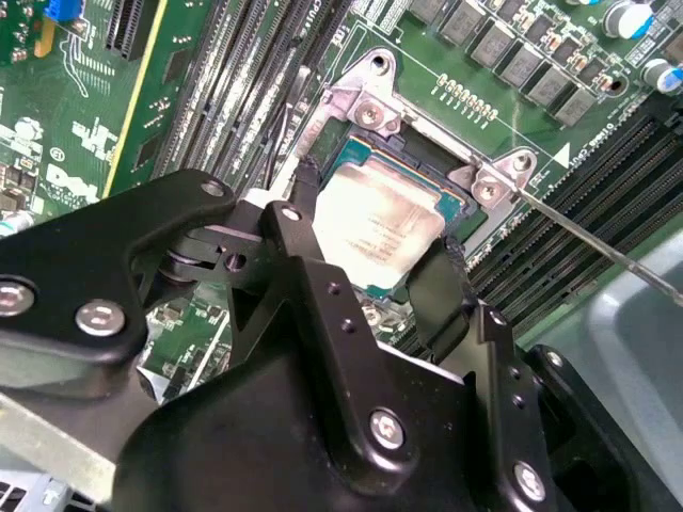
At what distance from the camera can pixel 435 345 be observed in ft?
0.396

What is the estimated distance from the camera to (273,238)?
101 mm

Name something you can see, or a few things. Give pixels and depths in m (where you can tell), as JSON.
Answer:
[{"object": "thin wire locking lever", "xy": [604, 248]}, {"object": "cpu", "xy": [374, 219], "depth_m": 0.146}]

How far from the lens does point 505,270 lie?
162mm

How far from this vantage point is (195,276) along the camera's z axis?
0.105m

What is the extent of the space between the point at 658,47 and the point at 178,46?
0.131 metres

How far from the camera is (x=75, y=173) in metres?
0.157

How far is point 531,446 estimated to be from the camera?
0.248ft

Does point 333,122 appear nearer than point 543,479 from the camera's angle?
No

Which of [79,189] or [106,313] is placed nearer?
[106,313]

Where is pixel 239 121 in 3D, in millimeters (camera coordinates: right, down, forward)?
(-32, -43, 137)

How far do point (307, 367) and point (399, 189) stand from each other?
3.27 inches

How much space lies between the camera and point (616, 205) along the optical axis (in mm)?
141

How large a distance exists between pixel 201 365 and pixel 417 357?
0.356ft

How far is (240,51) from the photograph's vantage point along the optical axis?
0.409 ft

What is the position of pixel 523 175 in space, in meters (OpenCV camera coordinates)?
(0.061, -0.026, 0.140)

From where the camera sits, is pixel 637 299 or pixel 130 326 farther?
pixel 637 299

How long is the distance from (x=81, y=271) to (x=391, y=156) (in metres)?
0.098
